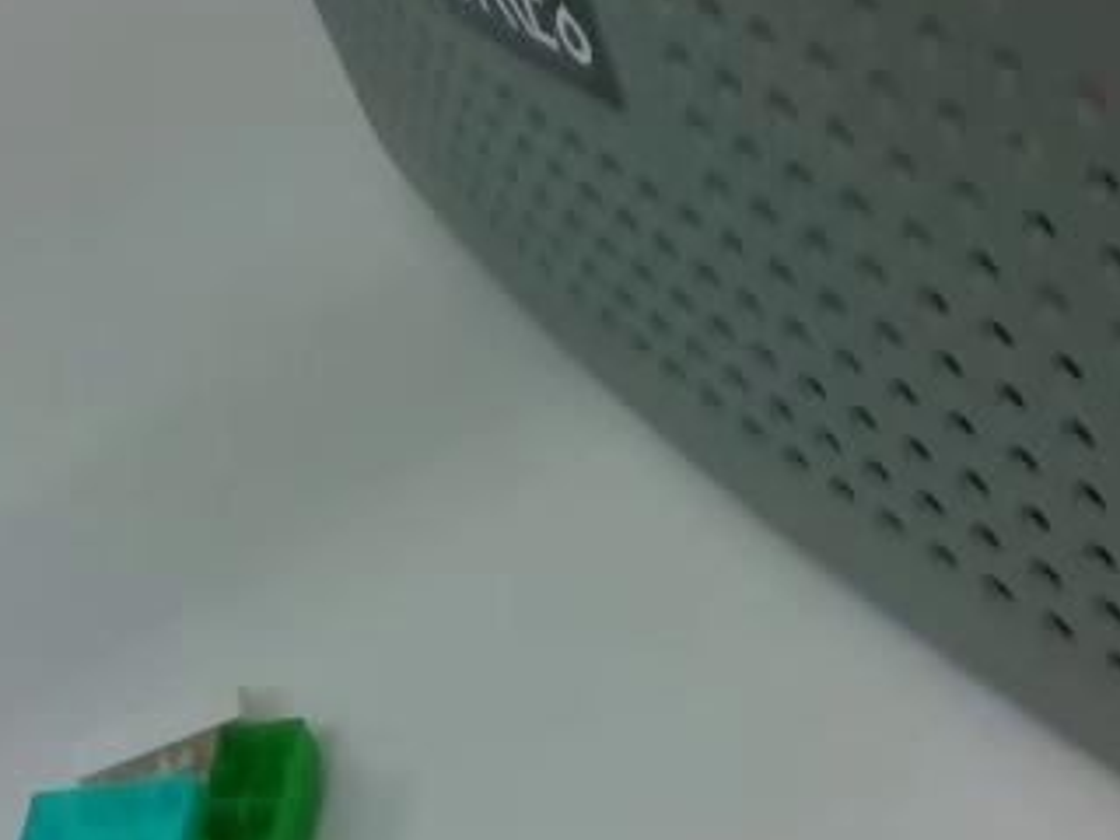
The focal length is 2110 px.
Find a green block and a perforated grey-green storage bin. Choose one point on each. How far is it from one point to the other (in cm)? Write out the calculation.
Green block: pixel (267, 778), depth ≈ 35.1 cm
Perforated grey-green storage bin: pixel (904, 64), depth ≈ 22.1 cm
Offset across the image ≈ 11.3 cm
Depth offset = 35.1 - 22.1 = 13.0 cm
Straight-line distance = √(offset across the image² + depth offset²) = √(11.3² + 13.0²) = 17.2 cm
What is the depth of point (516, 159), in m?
0.351
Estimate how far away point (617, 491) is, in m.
0.377
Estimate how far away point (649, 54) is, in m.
0.273
